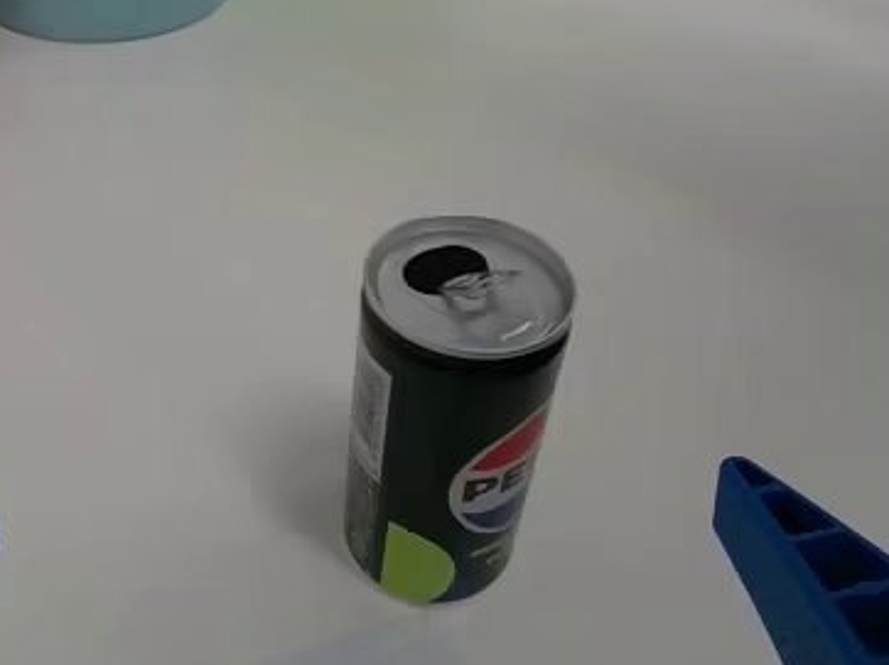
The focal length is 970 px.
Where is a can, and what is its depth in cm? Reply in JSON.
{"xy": [460, 440], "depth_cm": 23.4}
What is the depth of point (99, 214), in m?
0.421
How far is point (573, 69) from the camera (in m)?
0.550
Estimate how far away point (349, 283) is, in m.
0.390
